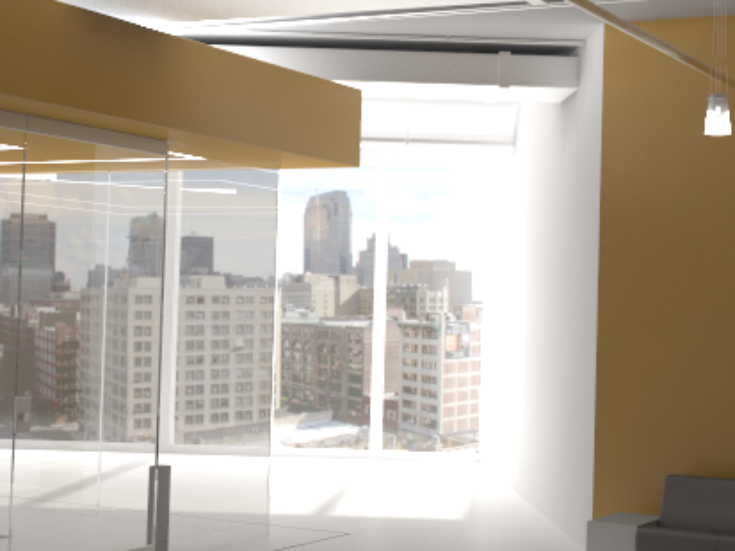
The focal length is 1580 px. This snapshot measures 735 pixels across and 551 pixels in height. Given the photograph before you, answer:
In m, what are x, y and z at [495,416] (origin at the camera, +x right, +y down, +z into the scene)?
(1.60, 1.77, 19.92)

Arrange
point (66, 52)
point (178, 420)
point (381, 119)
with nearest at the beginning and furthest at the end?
1. point (66, 52)
2. point (178, 420)
3. point (381, 119)

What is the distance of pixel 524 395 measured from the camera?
57.4 feet

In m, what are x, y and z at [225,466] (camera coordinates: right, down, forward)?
(-1.19, 1.60, 13.20)

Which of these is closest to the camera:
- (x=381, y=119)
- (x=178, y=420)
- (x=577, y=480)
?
(x=178, y=420)

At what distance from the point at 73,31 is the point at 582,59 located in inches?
219

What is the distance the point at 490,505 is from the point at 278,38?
17.9ft

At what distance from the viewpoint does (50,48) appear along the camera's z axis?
10.3 m

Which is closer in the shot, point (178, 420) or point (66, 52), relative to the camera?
point (66, 52)

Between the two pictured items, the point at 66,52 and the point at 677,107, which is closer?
the point at 66,52

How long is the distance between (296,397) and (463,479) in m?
3.12

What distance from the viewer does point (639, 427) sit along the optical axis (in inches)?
520

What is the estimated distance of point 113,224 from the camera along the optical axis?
1178 cm

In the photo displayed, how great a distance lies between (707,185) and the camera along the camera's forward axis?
1301 centimetres

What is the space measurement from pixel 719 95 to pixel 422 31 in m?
3.87

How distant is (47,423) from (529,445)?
23.5 feet

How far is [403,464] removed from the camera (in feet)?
68.0

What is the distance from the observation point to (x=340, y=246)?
21399 millimetres

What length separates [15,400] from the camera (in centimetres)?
1084

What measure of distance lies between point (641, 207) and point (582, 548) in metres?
3.00

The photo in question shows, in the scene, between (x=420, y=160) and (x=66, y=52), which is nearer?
(x=66, y=52)

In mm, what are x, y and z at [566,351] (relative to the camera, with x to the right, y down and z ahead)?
(1859, 705, 14844)

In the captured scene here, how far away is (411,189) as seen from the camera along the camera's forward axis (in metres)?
21.5
